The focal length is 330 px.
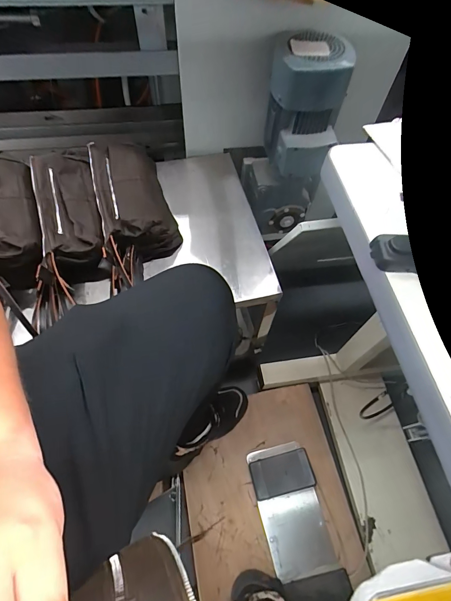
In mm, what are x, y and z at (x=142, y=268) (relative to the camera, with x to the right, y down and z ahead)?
(-179, -70, 702)

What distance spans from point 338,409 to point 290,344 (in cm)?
26.4

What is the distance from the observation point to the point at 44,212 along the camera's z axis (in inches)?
24.66

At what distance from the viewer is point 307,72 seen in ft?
1.852

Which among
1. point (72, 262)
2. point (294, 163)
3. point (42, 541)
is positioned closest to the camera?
point (42, 541)

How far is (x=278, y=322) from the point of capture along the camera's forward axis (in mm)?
1161

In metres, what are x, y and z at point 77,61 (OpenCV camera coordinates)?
(-0.310, -0.501, 0.682)

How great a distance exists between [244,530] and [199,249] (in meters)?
0.675

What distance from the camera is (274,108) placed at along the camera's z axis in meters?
0.627

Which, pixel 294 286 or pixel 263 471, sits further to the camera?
pixel 294 286

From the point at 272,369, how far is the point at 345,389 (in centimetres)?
23.3

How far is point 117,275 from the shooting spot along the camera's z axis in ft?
2.121

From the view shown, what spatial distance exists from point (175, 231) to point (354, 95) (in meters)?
0.438

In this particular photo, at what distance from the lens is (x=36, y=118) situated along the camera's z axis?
1189mm

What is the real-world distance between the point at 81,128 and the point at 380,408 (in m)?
1.429

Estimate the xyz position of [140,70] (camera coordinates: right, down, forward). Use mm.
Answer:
(-185, -501, 708)

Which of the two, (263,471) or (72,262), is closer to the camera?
(72,262)

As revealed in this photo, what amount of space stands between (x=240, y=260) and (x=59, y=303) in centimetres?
37.6

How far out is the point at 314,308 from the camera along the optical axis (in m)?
1.166

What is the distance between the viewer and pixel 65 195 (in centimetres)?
66.3

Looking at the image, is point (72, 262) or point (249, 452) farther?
point (249, 452)

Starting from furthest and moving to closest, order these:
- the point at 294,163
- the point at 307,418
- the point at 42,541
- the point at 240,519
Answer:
the point at 307,418 > the point at 240,519 > the point at 294,163 > the point at 42,541

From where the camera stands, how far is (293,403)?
0.923 meters
